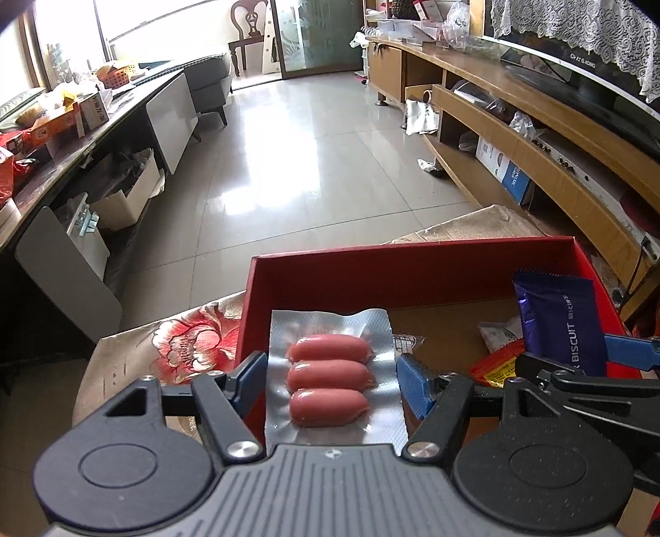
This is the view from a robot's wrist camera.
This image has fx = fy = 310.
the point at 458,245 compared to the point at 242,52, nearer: the point at 458,245
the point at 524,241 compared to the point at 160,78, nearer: the point at 524,241
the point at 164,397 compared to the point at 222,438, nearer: the point at 222,438
